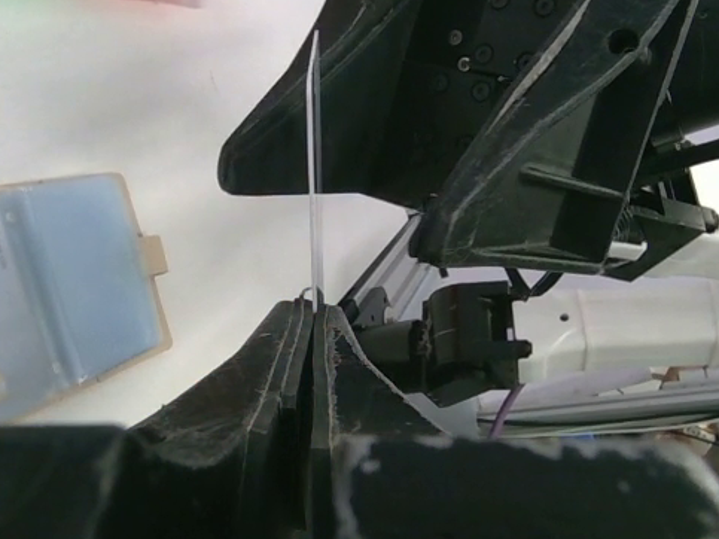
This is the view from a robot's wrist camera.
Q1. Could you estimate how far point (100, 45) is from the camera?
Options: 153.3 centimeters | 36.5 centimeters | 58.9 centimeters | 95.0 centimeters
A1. 36.5 centimeters

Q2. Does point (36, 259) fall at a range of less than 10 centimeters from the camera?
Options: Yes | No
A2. No

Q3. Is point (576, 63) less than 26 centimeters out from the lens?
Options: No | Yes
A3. Yes

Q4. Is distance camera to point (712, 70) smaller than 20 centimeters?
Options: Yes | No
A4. No

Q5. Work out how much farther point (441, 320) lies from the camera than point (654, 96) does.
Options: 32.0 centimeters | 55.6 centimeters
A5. 32.0 centimeters

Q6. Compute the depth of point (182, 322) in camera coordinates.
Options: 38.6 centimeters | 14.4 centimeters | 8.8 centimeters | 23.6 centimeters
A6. 38.6 centimeters

